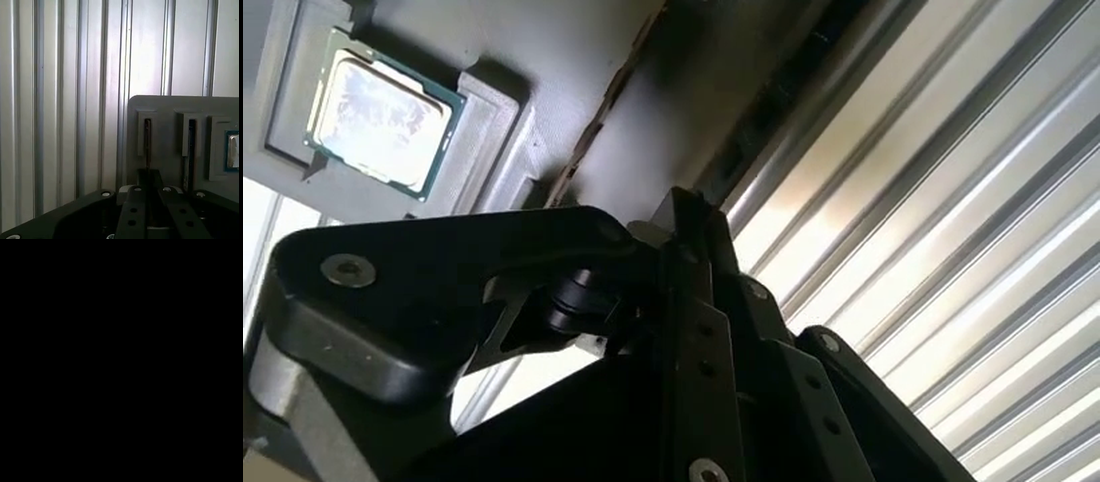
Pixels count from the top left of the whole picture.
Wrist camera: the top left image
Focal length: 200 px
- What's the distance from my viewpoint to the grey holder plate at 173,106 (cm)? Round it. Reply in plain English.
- Seen from the camera, the grey holder plate at 173,106 lies at a depth of 17 cm.
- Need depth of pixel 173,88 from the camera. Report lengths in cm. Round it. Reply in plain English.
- The depth of pixel 173,88 is 18 cm.
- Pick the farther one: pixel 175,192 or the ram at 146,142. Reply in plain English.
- For pixel 175,192 versus the ram at 146,142, the deeper object is the ram at 146,142.
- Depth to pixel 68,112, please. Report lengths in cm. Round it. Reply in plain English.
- The distance from the camera to pixel 68,112 is 19 cm.
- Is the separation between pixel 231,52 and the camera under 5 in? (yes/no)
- No
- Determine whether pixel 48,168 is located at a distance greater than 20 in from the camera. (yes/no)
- No
